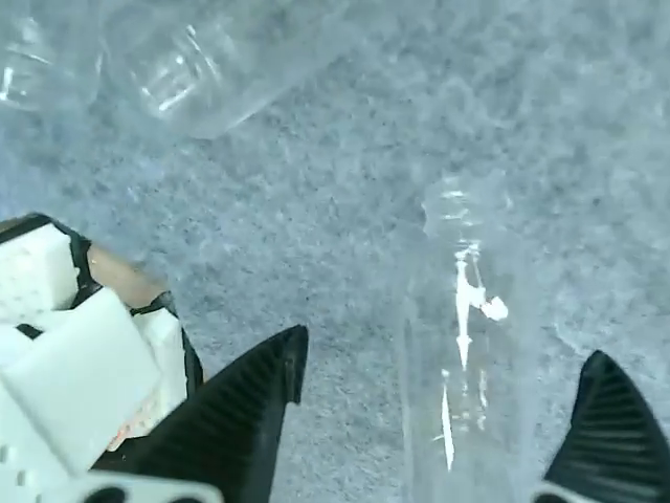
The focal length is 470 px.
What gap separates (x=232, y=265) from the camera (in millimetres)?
176

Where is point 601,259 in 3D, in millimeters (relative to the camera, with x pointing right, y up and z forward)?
(77, -2, 144)

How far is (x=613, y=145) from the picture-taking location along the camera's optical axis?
129 millimetres

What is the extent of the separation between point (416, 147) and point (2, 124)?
0.15 metres

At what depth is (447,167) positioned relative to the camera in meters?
0.14

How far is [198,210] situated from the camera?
0.553ft

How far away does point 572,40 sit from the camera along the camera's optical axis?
12.0 cm

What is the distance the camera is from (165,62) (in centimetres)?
14.7

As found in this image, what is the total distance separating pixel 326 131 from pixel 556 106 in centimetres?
6.5

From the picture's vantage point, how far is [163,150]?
0.16 metres

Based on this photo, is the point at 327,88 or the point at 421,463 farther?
the point at 421,463

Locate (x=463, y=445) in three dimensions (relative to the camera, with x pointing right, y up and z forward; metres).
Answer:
(0.046, -0.077, 0.190)

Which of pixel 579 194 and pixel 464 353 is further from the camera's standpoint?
pixel 464 353

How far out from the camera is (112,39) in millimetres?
147

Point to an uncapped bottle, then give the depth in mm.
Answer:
(466, 419), 183 mm

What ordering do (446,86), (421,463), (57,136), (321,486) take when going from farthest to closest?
(321,486), (421,463), (57,136), (446,86)

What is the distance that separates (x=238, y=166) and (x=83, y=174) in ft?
0.20

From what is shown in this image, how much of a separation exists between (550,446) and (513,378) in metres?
0.04
